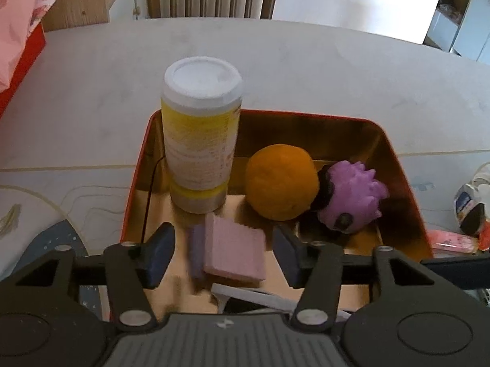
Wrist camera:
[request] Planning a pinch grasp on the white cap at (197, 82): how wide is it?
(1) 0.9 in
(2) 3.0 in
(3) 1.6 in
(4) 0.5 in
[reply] 3
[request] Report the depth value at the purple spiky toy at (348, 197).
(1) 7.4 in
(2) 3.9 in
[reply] 1
